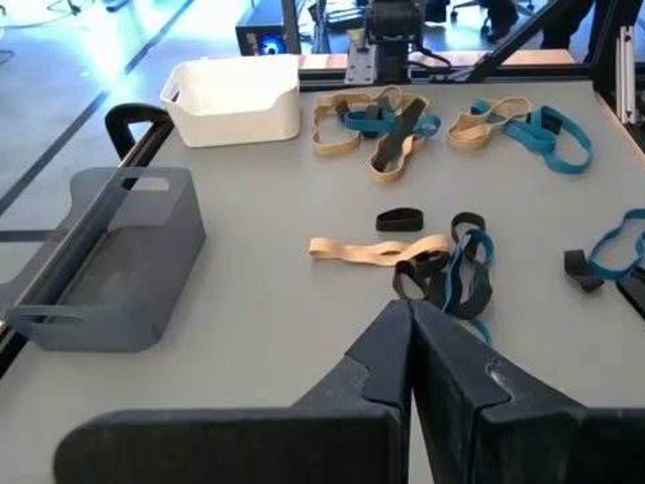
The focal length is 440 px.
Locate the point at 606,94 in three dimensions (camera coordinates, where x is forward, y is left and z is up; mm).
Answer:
(661, -462, 240)

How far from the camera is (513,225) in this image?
1.594ft

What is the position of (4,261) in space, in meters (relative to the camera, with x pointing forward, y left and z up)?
(1.840, 1.245, -0.077)

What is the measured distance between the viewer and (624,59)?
2.016 ft

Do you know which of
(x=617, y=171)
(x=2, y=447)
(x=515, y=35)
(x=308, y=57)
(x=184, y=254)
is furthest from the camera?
(x=308, y=57)

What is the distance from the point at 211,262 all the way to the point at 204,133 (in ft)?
0.82

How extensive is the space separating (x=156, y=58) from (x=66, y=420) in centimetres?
337.0

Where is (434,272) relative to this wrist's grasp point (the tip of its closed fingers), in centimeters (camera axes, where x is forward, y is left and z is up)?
(32.5, -9.3, -1.0)

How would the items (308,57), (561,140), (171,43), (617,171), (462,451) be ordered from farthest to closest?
(171,43) > (308,57) > (561,140) > (617,171) > (462,451)

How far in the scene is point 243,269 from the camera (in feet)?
1.60

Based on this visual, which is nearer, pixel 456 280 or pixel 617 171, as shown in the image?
pixel 456 280

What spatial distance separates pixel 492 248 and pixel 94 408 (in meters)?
0.40

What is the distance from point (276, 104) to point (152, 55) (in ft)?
10.30

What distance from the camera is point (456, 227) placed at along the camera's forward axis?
492 millimetres

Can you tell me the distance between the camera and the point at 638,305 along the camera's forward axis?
378 mm

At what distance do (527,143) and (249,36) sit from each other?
177.2 centimetres

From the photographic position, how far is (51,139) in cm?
254.3

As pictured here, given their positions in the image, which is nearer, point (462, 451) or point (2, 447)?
point (462, 451)

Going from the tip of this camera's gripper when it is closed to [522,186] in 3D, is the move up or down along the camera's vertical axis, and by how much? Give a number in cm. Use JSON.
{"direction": "up", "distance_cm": 9.2}

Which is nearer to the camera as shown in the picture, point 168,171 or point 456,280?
point 456,280

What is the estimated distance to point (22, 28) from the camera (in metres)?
3.93

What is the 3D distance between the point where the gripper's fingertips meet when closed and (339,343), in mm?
304

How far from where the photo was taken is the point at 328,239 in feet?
1.57

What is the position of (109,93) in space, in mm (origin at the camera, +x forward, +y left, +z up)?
(2887, 1332, 936)

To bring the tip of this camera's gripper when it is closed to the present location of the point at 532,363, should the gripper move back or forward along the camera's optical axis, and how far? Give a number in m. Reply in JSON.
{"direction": "forward", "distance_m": 0.254}

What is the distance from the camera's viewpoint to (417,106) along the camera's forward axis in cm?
61.6

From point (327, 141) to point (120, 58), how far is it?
3254 mm
